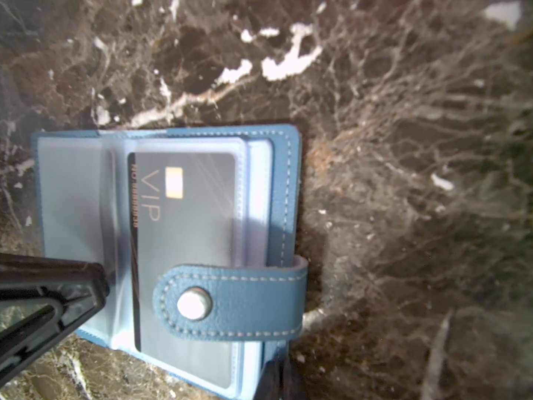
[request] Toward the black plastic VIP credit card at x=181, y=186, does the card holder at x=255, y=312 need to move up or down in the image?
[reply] up
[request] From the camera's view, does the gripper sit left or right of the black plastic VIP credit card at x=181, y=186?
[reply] right
